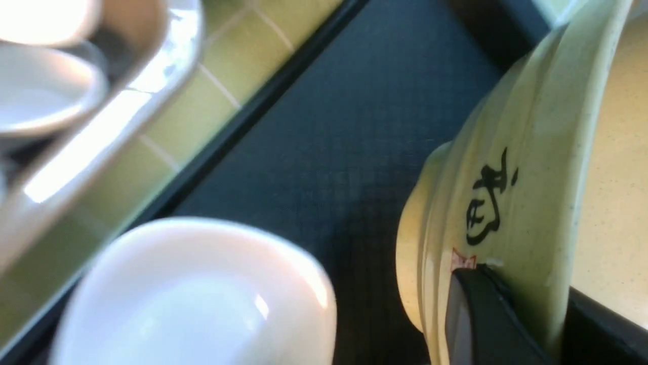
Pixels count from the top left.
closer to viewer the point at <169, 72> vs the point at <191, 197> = the point at <169, 72>
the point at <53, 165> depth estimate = 5.7 inches
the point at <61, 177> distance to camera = 5.7 inches
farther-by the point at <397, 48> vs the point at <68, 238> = 3.2 inches
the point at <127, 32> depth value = 6.8 inches
